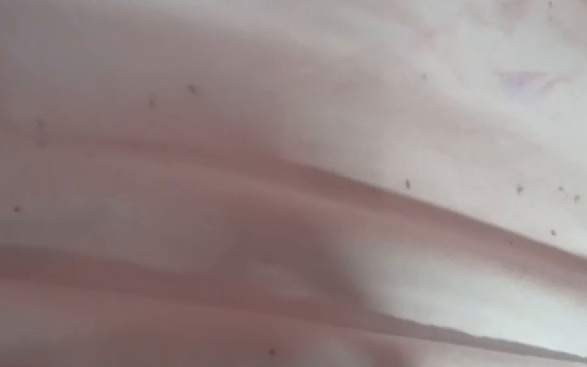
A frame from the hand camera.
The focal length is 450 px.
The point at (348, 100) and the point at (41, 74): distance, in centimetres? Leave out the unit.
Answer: 6.9
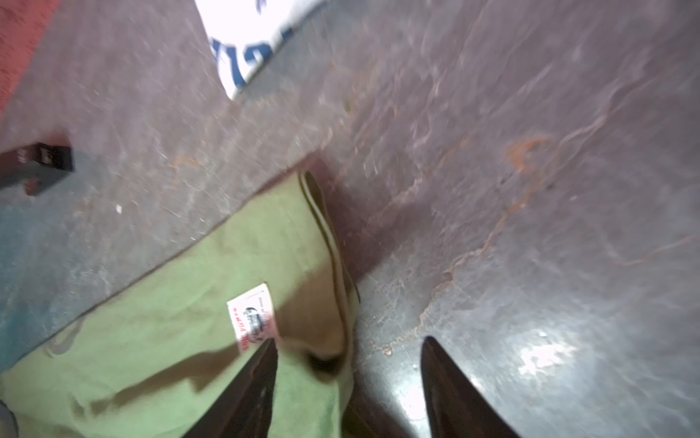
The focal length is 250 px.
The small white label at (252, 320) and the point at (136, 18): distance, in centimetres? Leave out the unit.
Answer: 30.1
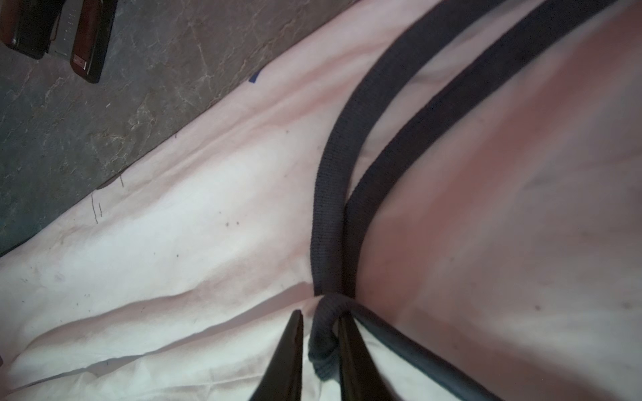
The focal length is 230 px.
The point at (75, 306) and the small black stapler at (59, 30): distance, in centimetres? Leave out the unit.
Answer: 21.3
